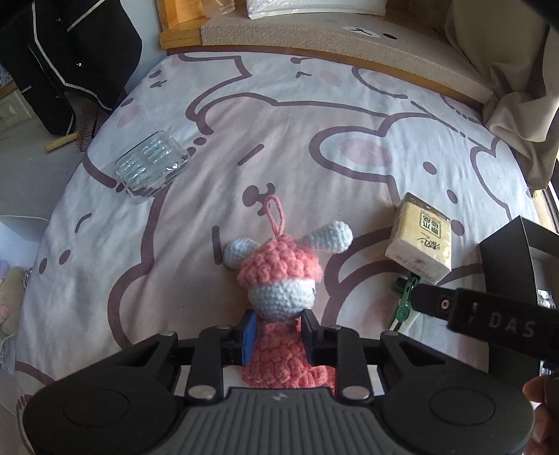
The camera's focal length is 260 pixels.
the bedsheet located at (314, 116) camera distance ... 273 millimetres.
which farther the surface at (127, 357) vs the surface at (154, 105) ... The surface at (154, 105).
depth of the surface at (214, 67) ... 318 millimetres.
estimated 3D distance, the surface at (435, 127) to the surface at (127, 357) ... 410 millimetres.
